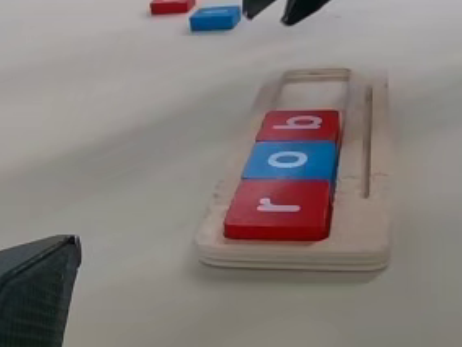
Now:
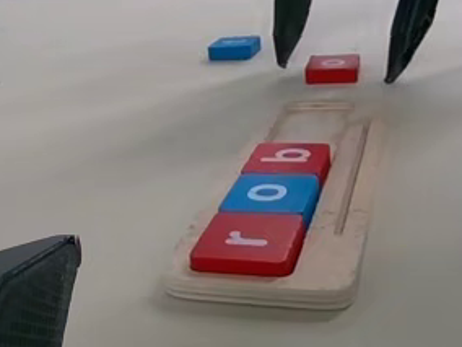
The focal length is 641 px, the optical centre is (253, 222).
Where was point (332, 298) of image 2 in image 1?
[370, 260]
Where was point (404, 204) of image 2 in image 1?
[417, 167]
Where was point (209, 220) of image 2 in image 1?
[234, 188]
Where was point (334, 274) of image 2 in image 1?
[369, 236]
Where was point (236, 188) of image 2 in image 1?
[254, 155]
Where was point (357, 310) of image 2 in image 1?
[392, 270]
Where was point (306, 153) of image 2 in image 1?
[318, 120]
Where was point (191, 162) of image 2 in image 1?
[195, 133]
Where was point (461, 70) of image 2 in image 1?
[447, 37]
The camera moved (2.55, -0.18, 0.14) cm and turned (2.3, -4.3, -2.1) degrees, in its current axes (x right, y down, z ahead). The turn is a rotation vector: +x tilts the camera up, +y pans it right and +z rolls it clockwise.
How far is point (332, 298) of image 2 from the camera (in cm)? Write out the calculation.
Same point in image 1: (370, 260)
Lens distortion: small
Without the rotation = (370, 260) rotated by (-2.3, 4.3, 2.1) degrees = (419, 292)
Parallax in x = 419 - 332 = 87 px
Pixels from centre = 419 - 253 = 166 px
Depth = (focal length × move right - pixels from centre × move ahead) / parallax = (641 × 2.55 - 166 × 0.14) / 87 = (1634.55 - 23.24) / 87 = 1611.31 / 87 = 18.5 cm
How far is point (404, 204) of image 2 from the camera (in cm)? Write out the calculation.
Same point in image 1: (417, 167)
Lens distortion: small
Without the rotation = (417, 167) rotated by (-2.3, 4.3, 2.1) degrees = (470, 199)
Parallax in x = 470 - 404 = 66 px
Pixels from centre = 470 - 253 = 217 px
Depth = (focal length × move right - pixels from centre × move ahead) / parallax = (641 × 2.55 - 217 × 0.14) / 66 = (1634.55 - 30.38) / 66 = 1604.17 / 66 = 24.3 cm
